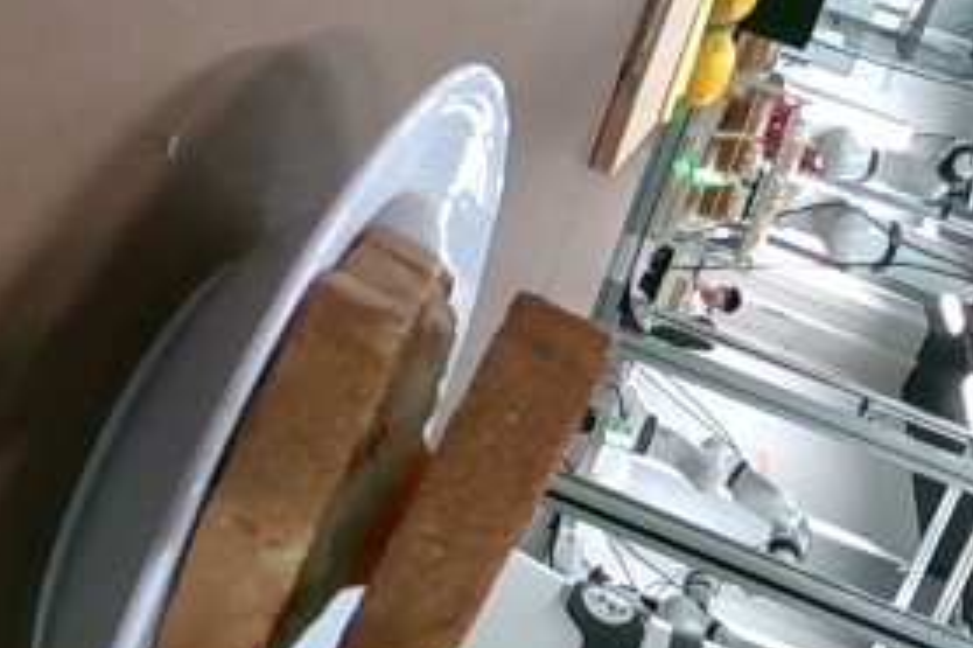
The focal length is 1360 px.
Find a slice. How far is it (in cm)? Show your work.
Location: (519, 415)
Edge pixels: (365, 600), (451, 646)
Span in pixels = √((451 − 365)² + (646 − 600)²) = 98 px
Actual span ≈ 1.6 cm
Distance = focal length × actual span ÷ span in pixels = 1360 × 1.6 ÷ 98 = 22.2 cm
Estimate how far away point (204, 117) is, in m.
0.24
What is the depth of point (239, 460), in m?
0.22
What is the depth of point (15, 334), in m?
0.20
